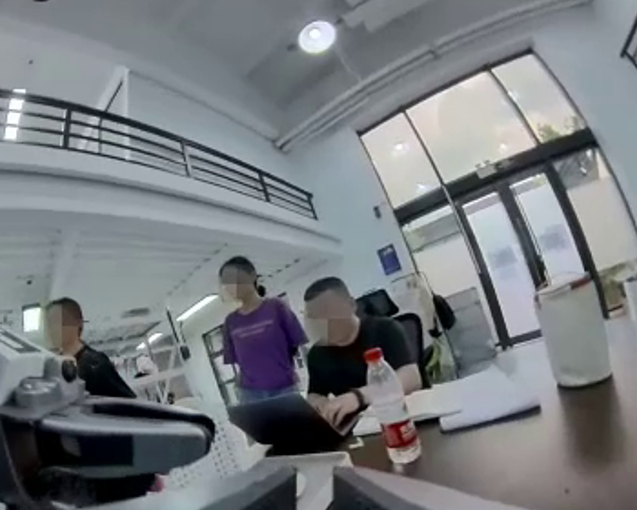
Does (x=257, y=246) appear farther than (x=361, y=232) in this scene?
No

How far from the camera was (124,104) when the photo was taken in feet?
9.147

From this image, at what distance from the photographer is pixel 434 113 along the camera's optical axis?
4.411 metres

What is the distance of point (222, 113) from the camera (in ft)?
13.789

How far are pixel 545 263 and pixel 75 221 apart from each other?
17.119ft

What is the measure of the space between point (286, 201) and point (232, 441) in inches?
157.86

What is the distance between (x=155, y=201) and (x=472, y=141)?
171.85 inches

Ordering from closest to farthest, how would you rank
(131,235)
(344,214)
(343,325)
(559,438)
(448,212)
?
(559,438) → (343,325) → (131,235) → (448,212) → (344,214)

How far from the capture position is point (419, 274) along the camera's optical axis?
11.926 feet

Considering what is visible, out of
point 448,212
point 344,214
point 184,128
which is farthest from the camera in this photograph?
point 344,214

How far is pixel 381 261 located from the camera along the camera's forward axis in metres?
4.251

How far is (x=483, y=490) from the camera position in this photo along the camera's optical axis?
0.247m

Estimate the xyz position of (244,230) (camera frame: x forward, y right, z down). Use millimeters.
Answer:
(2883, -766, -272)

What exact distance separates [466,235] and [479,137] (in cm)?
159.0

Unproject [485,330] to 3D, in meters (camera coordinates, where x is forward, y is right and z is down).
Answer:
(3.449, 2.387, 0.968)

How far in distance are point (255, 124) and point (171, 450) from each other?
5.171 metres

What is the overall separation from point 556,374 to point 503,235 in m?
3.958

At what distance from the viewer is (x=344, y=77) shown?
465.5 centimetres

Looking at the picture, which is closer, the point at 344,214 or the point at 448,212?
the point at 448,212

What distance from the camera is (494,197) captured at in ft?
12.589

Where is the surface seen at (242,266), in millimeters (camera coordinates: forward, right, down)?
(1328, -369, 50)

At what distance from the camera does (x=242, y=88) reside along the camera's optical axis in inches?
182.25

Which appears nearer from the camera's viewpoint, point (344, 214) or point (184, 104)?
point (184, 104)
